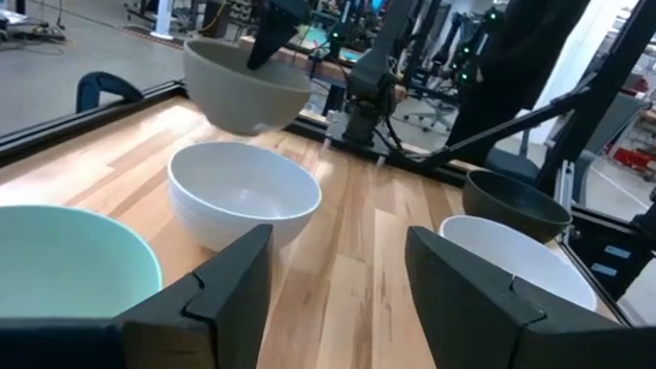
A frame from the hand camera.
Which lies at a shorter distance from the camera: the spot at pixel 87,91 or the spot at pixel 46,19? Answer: spot at pixel 87,91
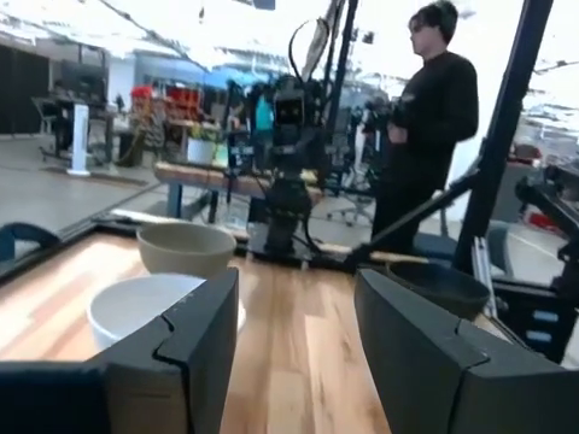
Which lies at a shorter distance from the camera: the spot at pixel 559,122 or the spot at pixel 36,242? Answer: spot at pixel 36,242
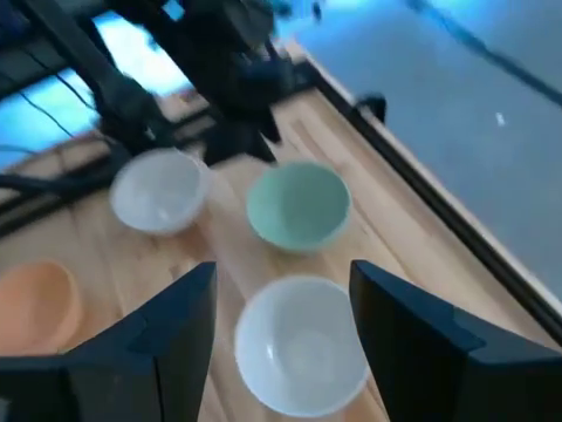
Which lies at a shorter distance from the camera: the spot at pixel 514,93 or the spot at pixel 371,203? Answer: spot at pixel 371,203
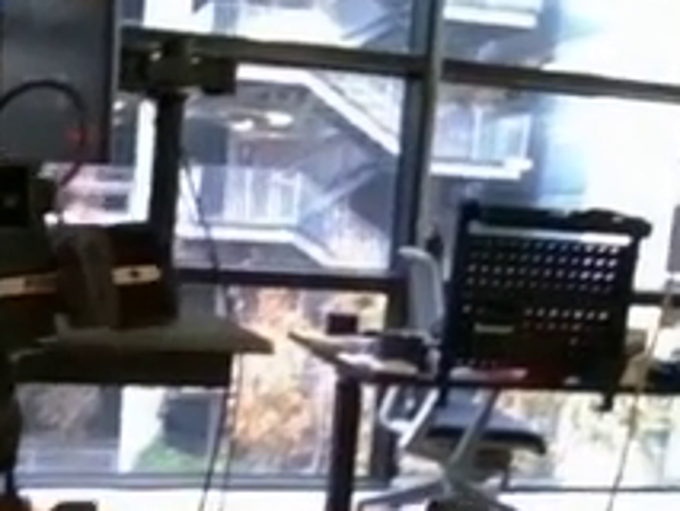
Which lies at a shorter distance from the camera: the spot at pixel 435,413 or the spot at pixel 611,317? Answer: spot at pixel 611,317
